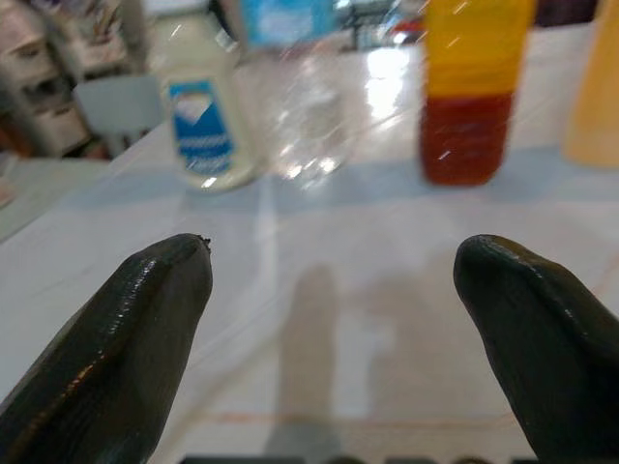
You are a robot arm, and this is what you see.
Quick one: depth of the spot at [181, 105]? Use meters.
Roughly 0.256 m from the viewpoint.
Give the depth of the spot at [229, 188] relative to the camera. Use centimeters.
It's about 29.2 cm away.
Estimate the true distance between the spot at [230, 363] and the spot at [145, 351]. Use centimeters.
It comes to 10.3 cm.
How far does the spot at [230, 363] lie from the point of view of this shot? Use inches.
Looks like 6.5 in.
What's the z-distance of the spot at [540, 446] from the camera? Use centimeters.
I'd say 7.3 cm.
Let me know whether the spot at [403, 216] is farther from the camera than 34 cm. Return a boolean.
false
